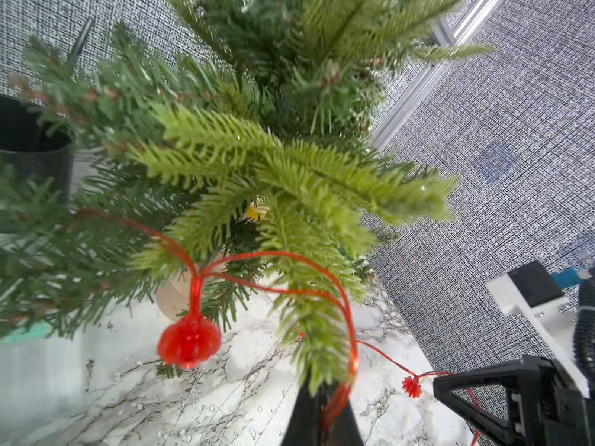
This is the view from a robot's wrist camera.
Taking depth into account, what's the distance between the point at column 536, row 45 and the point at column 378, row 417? ~72.7 cm
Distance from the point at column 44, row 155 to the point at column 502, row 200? The distance is about 70.7 cm.
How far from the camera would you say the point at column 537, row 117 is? The depth is 47.1 cm.
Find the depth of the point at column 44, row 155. Approximately 23.4 cm.
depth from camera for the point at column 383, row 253 69.0 cm, roughly.
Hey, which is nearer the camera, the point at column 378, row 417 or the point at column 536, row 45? Closer: the point at column 378, row 417
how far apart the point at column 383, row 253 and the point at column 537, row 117 Approximately 42.8 cm.
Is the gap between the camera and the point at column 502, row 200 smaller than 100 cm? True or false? true
